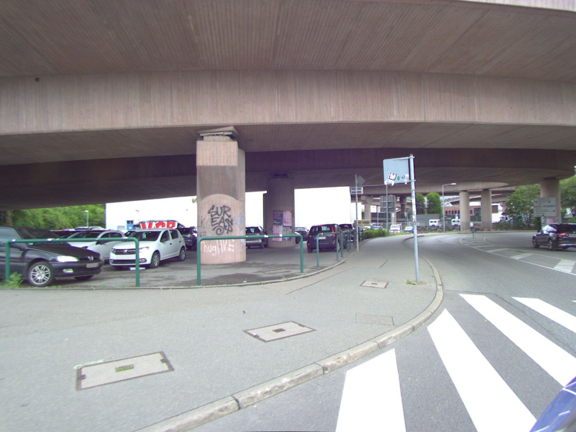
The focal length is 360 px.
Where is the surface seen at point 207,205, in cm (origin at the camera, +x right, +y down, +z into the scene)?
(-315, -41, 1402)

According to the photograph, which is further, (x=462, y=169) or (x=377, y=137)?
(x=462, y=169)

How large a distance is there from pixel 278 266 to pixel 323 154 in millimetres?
14971

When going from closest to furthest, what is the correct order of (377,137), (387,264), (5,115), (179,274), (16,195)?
(179,274), (387,264), (5,115), (377,137), (16,195)

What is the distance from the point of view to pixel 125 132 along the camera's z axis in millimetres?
13242

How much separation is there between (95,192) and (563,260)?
2942 cm

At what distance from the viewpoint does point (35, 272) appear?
26.2 feet

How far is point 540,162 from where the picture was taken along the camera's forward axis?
33.3 m

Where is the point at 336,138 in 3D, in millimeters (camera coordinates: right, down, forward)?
(2182, -3369, 16042)

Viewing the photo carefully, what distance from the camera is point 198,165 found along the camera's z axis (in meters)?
13.0

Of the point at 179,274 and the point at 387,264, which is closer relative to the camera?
the point at 179,274

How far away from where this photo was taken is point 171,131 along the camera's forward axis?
44.5 feet

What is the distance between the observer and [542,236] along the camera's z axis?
2341cm

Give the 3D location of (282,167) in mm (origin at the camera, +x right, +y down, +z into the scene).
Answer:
(-364, -3180, 24553)

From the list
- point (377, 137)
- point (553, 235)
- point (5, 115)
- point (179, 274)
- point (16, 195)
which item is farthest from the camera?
point (16, 195)

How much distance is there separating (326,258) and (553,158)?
107 feet

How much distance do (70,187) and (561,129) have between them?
29739 millimetres

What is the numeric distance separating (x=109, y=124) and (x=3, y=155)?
19.9 feet

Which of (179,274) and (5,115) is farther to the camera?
(5,115)

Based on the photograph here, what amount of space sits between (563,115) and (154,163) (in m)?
22.7

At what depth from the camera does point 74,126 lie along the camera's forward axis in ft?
41.7

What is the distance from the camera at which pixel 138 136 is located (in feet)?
45.0

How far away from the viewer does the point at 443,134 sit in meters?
16.7
